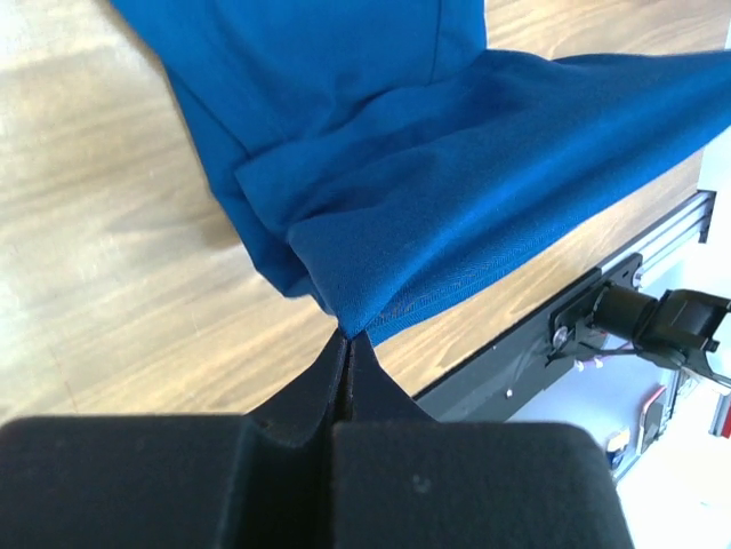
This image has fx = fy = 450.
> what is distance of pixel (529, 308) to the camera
0.502m
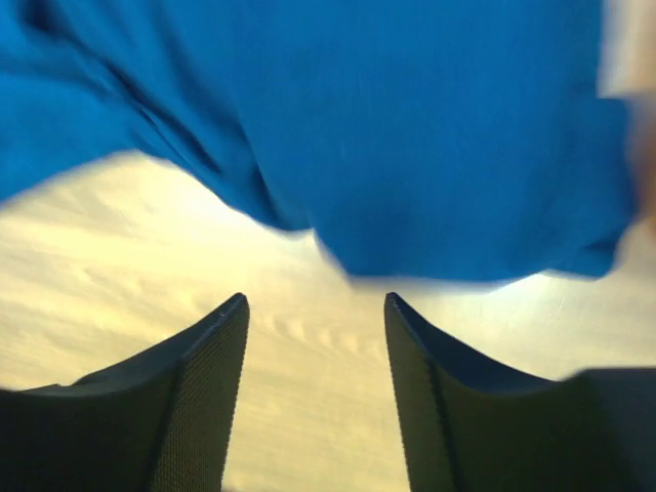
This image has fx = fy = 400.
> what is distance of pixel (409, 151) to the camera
0.226m
